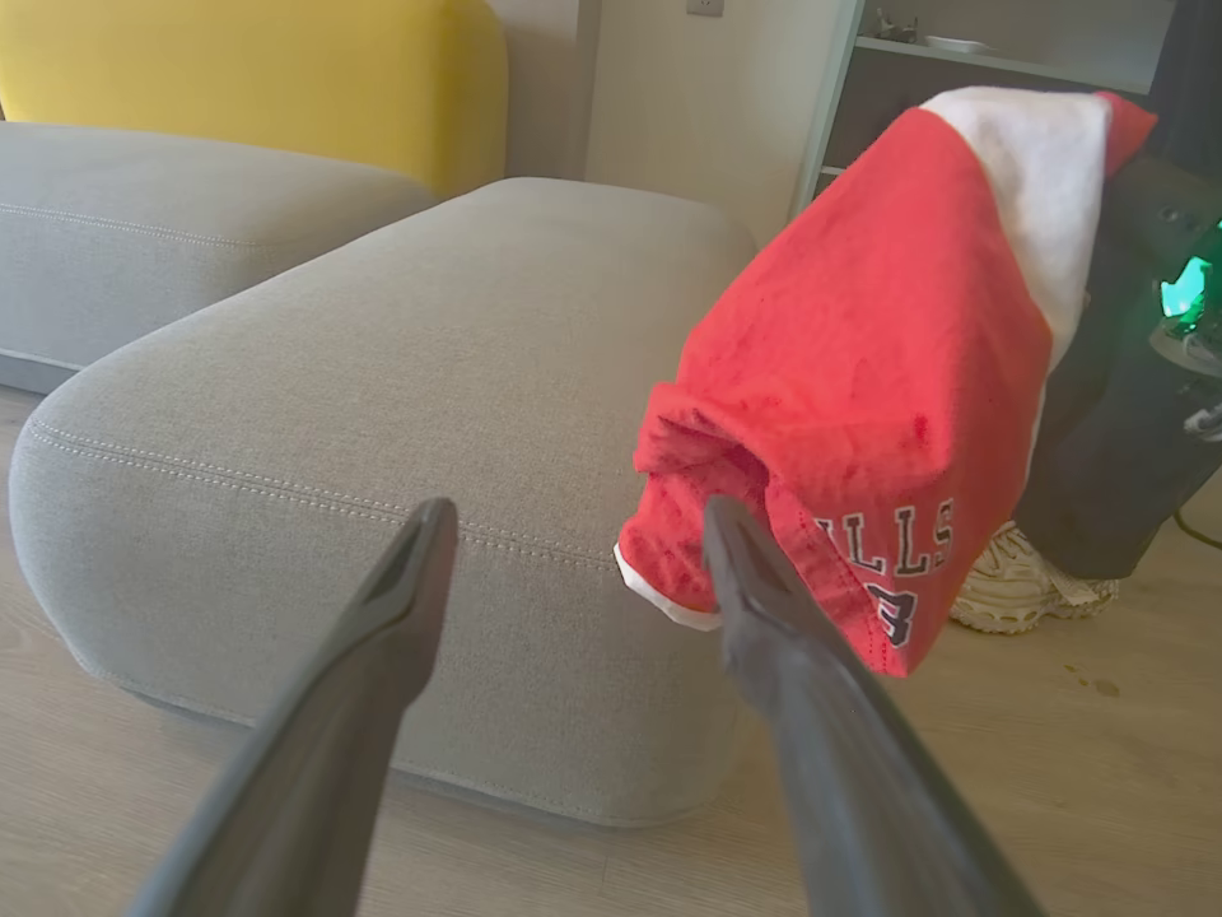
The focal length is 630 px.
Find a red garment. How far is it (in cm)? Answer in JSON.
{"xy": [848, 405], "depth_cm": 16.0}
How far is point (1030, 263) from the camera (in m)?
0.161
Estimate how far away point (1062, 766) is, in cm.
67.2
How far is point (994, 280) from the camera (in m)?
0.157
